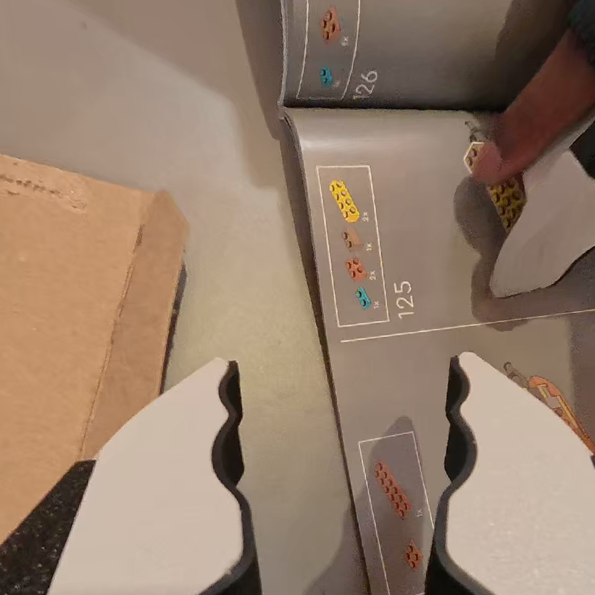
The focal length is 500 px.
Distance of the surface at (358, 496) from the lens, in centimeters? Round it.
16cm
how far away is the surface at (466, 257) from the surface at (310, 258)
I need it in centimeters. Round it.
6cm
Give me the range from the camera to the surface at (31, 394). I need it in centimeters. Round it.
15cm
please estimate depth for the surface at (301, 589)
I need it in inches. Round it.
6in
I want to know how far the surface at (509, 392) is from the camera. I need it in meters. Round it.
0.10m
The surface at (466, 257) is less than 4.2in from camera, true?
no
